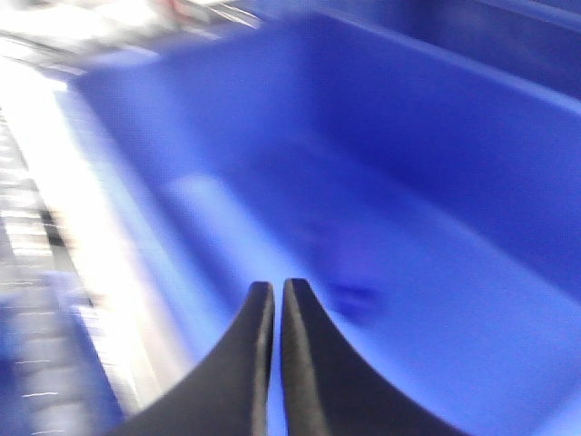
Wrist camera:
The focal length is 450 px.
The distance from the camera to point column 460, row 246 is 46.4 centimeters.
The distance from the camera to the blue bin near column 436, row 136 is 47.4 centimeters.
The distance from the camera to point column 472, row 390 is 35.1 centimeters.
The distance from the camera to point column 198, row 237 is 49.8 centimeters.
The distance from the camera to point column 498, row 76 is 39.5 centimeters.
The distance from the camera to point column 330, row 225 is 50.2 centimeters.
